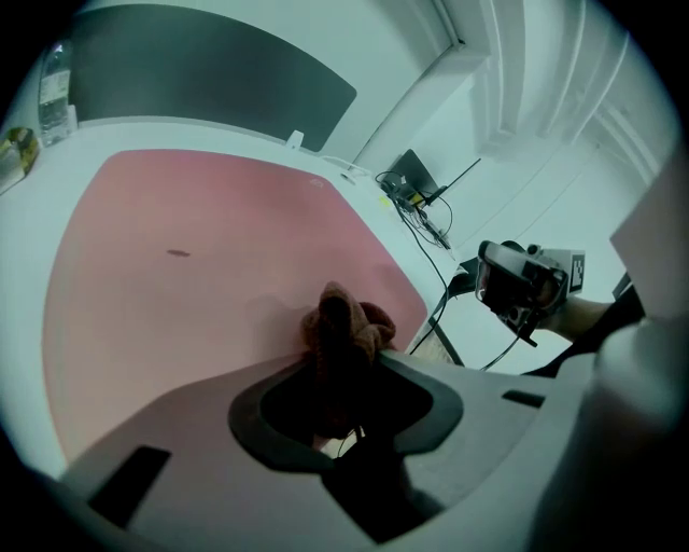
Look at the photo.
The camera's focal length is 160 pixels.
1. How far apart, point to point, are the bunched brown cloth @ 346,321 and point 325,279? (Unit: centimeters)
Around 9.9 cm.
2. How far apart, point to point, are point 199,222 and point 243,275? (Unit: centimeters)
Around 7.6 cm.
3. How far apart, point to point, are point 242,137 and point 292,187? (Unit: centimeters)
Around 23.2 cm.
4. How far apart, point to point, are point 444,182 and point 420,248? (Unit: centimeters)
Around 122.4 cm.
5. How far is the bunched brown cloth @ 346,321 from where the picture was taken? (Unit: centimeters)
The bunched brown cloth @ 346,321 sits about 8.8 cm away.
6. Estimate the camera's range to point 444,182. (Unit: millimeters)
1226 mm or so.
